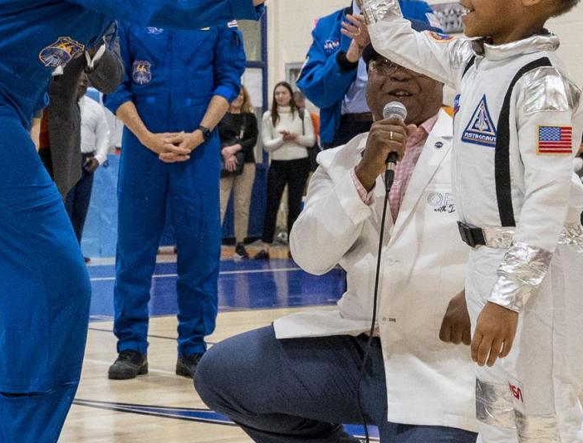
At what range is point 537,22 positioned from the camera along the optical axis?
2.52m

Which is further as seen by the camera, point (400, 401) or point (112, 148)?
point (112, 148)

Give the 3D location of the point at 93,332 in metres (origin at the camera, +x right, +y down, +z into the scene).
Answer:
(-1.10, 0.62, 7.49)

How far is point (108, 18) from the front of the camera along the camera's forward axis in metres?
3.01

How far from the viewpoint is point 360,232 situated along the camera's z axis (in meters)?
3.20

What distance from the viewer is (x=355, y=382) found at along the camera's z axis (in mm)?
3200

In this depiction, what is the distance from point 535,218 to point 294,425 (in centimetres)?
114

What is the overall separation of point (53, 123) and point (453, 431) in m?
2.35

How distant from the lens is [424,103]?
3.20 meters

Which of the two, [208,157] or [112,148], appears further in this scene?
[112,148]

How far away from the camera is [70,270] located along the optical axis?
118 inches

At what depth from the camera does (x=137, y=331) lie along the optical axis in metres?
5.85

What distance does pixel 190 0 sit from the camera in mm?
2534

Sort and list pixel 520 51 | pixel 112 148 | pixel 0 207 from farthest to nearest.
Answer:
pixel 112 148 → pixel 0 207 → pixel 520 51

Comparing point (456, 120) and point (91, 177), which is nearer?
point (456, 120)

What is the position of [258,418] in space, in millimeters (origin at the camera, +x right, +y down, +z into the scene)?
(-80, 476, 3266)

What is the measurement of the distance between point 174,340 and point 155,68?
1754mm

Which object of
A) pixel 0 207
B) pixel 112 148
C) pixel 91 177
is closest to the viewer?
pixel 0 207

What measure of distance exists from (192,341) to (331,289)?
408 cm

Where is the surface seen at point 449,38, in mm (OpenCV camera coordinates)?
(359, -417, 3094)

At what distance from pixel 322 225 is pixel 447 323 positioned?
0.54 meters

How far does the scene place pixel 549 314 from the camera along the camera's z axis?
7.98 feet

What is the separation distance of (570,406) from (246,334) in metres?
1.12
